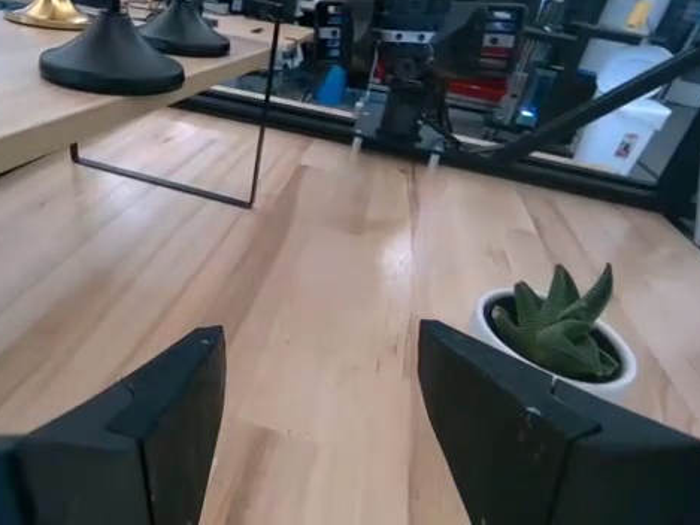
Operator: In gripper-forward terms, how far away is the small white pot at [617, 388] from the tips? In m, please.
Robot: ~0.092 m
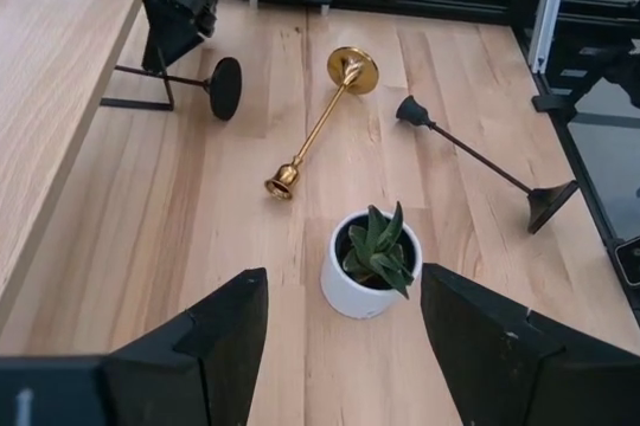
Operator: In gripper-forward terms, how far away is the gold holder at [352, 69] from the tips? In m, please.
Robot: ~0.395 m
